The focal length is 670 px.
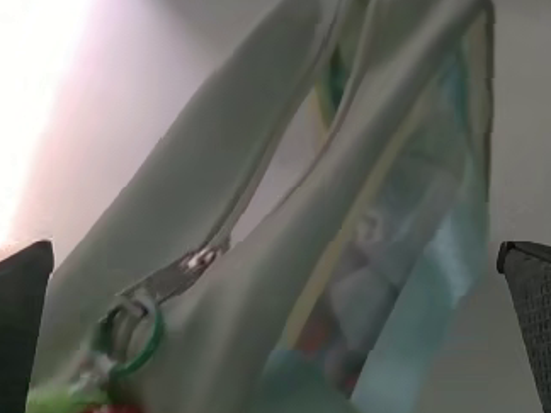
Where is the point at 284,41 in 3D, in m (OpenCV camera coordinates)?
(0.004, -0.069, 0.283)

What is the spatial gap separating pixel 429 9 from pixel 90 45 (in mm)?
340

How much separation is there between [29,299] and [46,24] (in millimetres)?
521

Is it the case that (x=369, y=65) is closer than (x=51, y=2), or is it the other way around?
(x=369, y=65)

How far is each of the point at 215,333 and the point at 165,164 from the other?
8.8 centimetres

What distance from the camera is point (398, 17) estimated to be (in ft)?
0.89

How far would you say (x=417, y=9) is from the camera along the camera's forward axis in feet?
0.88

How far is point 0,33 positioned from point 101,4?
0.09 m

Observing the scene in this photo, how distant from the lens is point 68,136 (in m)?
0.46

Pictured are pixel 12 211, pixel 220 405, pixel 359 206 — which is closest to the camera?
pixel 220 405

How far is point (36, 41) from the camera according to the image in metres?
0.54

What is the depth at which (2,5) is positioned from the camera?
1.911 ft

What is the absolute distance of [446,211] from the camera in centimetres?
28.2

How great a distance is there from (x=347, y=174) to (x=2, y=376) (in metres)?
0.15

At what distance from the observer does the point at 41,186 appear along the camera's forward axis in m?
0.44

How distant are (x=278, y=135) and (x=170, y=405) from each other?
125 millimetres

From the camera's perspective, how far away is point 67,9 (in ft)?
1.86

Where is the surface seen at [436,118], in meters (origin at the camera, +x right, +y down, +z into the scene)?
(0.061, -0.034, 0.265)

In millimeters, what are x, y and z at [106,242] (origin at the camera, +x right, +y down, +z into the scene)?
(-57, 12, 224)

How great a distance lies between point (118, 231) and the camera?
0.745ft

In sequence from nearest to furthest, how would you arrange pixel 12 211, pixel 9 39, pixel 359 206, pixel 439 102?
pixel 359 206, pixel 439 102, pixel 12 211, pixel 9 39

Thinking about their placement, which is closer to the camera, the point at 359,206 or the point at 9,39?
the point at 359,206

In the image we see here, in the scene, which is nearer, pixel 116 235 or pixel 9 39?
pixel 116 235
